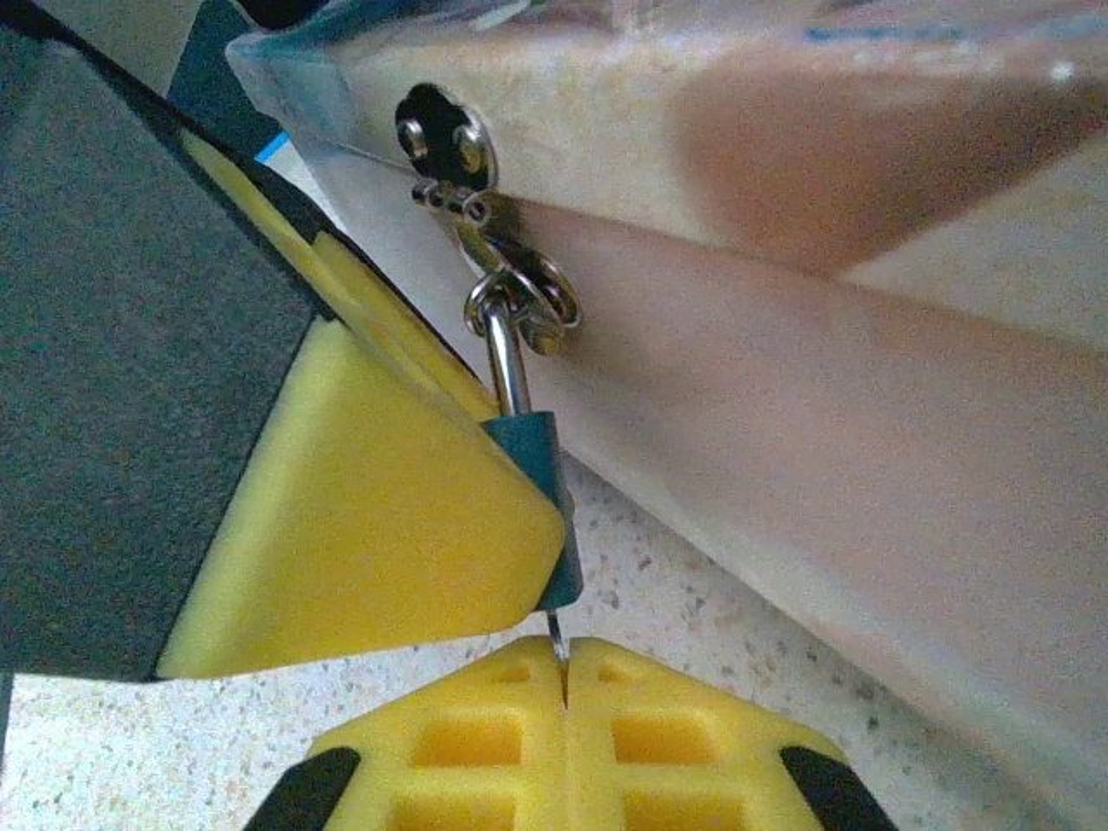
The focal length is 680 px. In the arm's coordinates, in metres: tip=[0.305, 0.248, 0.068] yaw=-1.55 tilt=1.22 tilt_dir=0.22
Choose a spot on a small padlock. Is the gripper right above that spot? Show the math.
Small padlock: pixel (530, 454)
Spot straight below the gripper: (566, 674)
Gap right in the image ≈ 0.008 m (as if seen from straight overhead; perspective puts the point's pixel left of the landing spot)
Gap up in the image ≈ 0.018 m
Image right, in the arm's axes = (cos(yaw), sin(yaw)) = (cos(-1.55), sin(-1.55)) = (0.021, -1.000)
Image up, in the arm's axes = (-sin(yaw), cos(yaw)) = (1.000, 0.021)
Move = gap right * image right + gap up * image up = 0.008 * (0.021, -1.000) + 0.018 * (1.000, 0.021) = (0.018, -0.008) m
Target = tip + move = (0.305, 0.248) + (0.018, -0.008) = (0.323, 0.240) m
Distance to move = sqrt(0.018^2 + (-0.008)^2) = 0.01970 m
Lined up (within 0.02 m)? 0.01970 < 0.02, so yes
